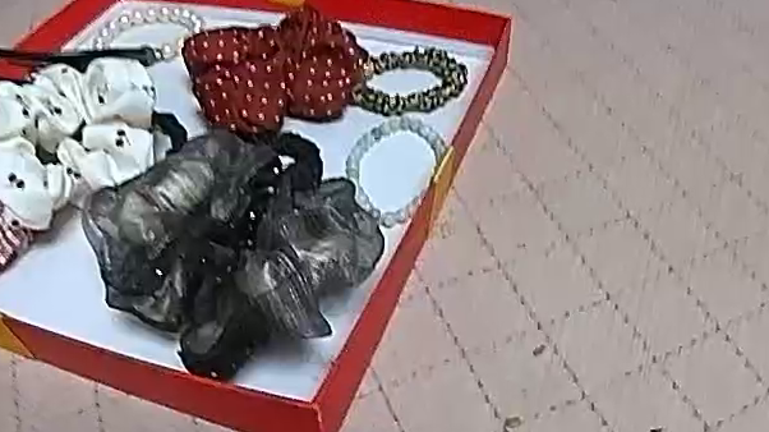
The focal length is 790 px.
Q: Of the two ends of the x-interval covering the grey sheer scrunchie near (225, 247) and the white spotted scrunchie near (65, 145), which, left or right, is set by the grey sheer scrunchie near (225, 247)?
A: right
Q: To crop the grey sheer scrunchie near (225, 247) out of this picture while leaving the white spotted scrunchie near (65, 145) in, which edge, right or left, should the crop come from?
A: right
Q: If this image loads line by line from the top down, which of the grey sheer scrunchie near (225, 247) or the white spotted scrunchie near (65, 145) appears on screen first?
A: the white spotted scrunchie
